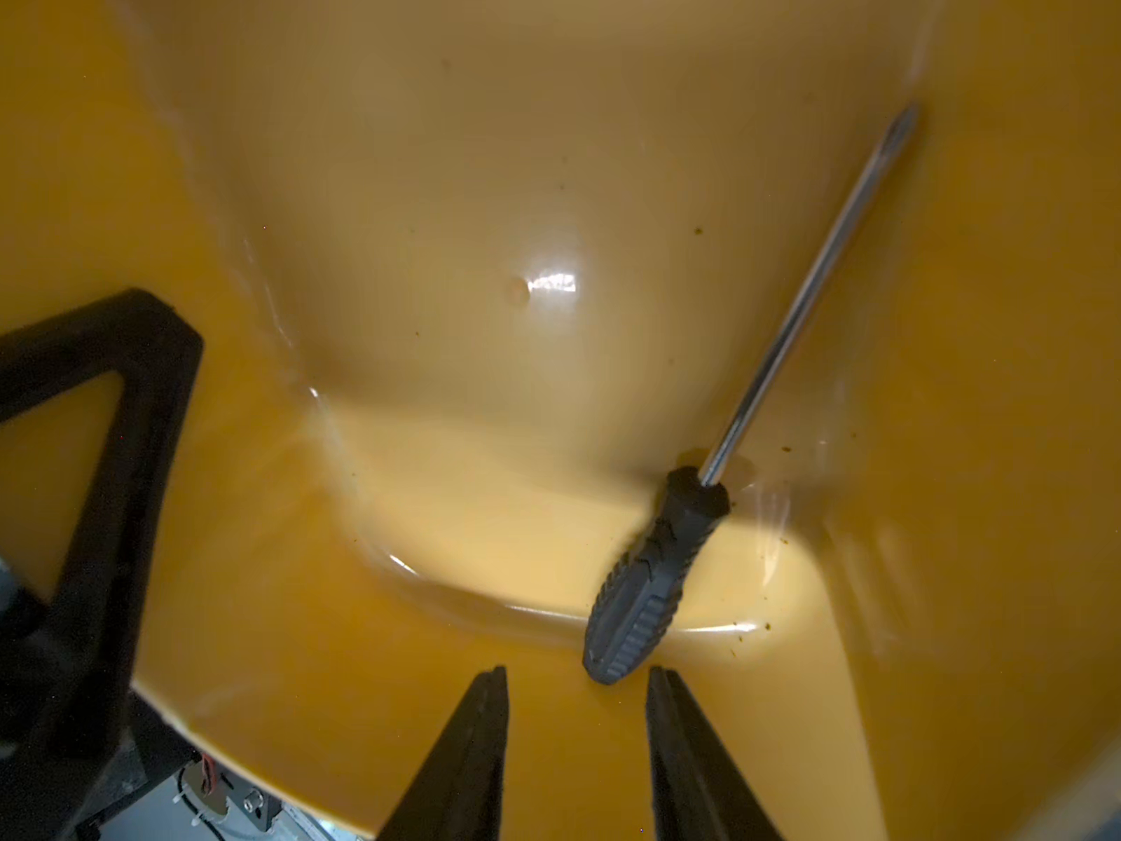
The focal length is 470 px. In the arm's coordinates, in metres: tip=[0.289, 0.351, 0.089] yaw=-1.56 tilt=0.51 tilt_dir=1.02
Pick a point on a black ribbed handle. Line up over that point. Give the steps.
Black ribbed handle: at (637, 600)
Going straight down, the gripper lands at: (645, 592)
Gap right in the image ≈ -0.002 m
Gap up in the image ≈ -0.004 m
Image right, in the arm's axes = (cos(yaw), sin(yaw)) = (cos(-1.56), sin(-1.56)) = (0.011, -1.000)
Image up, in the arm's axes = (-sin(yaw), cos(yaw)) = (1.000, 0.011)
Move = gap right × image right + gap up × image up = -0.002 × (0.011, -1.000) + (-0.004) × (1.000, 0.011) = (-0.004, 0.002) m
Target = tip + move = (0.289, 0.351) + (-0.004, 0.002) = (0.285, 0.353) m
Distance to move = √((-0.004)² + 0.002²) = 0.004 m
Lined up before moving (within 0.02 m)? 0.004 < 0.02, so yes
